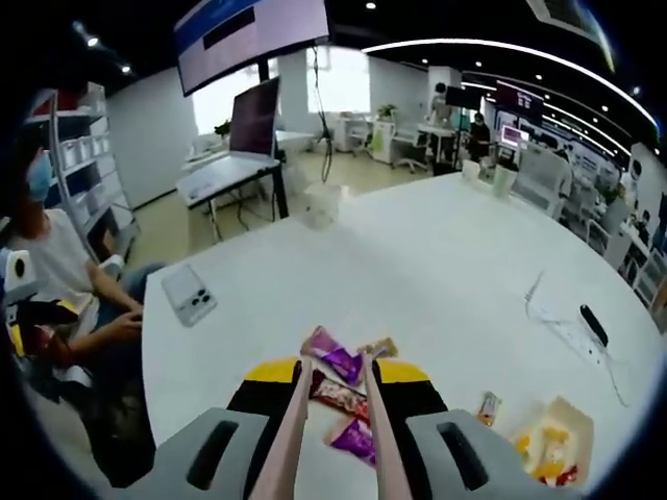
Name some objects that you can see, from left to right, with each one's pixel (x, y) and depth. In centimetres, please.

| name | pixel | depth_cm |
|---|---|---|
| smartphone | [187, 293] | 30.8 |
| laptop | [252, 123] | 53.0 |
| purple candy wrapper | [320, 345] | 23.9 |
| red candy wrapper | [334, 394] | 19.6 |
| purple candy wrapper | [351, 435] | 15.9 |
| white office chair | [361, 128] | 374.1 |
| white office chair | [405, 133] | 296.9 |

